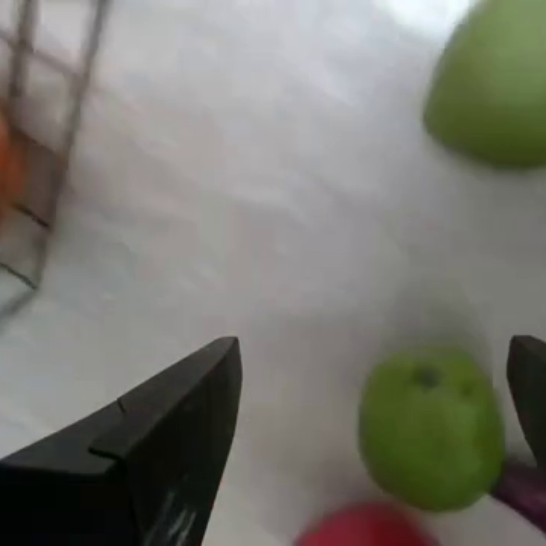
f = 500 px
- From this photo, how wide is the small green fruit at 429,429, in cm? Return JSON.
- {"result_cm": 4.1}
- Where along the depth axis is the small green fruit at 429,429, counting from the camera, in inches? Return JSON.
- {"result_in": 5.2}
